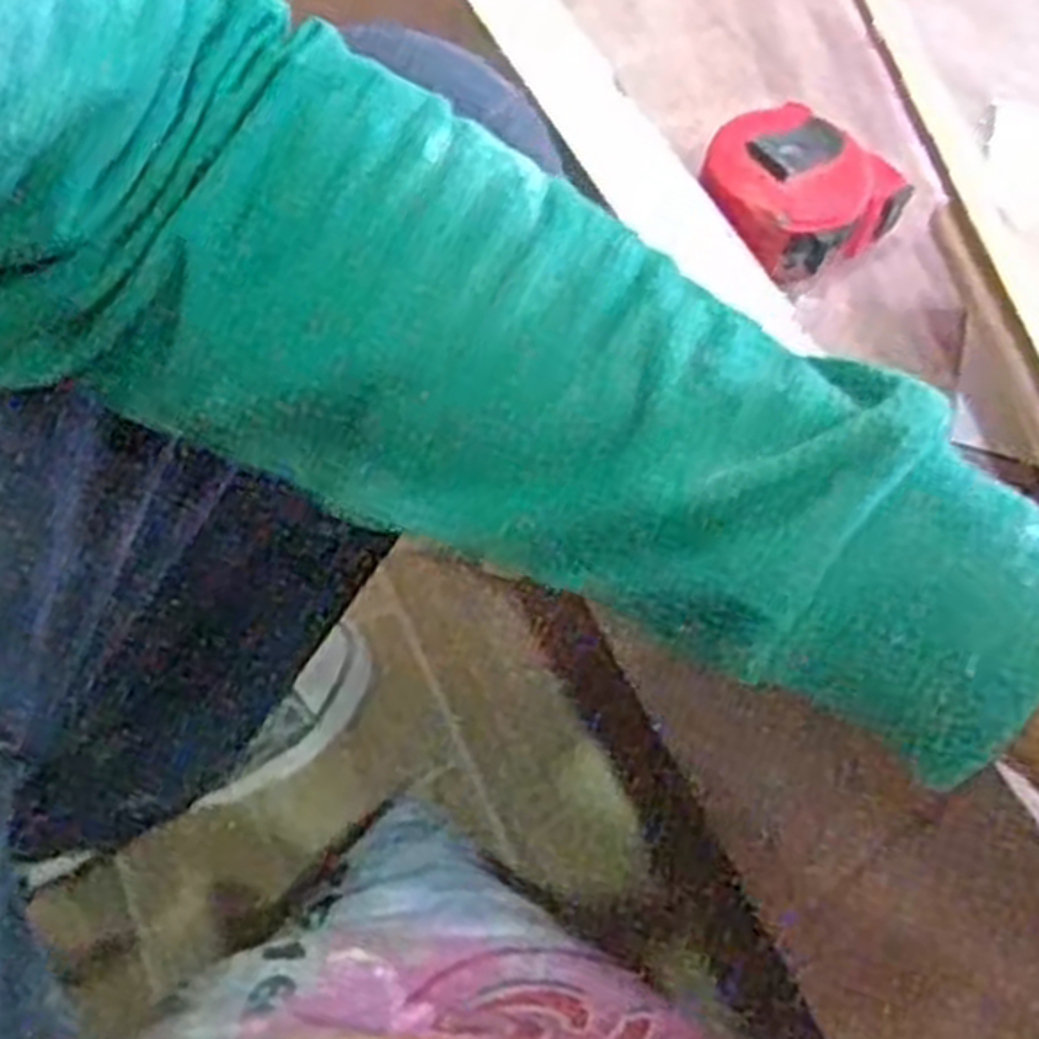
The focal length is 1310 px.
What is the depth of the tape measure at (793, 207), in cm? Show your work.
Edges: (748, 111), (859, 259)
Real size ≈ 6.9 cm
Size in pixels = √((859 - 748)² + (259 - 111)²) = 185 px
Distance = focal length · real size / size in pixels = 1310 · 6.9 / 185 = 48.9 cm
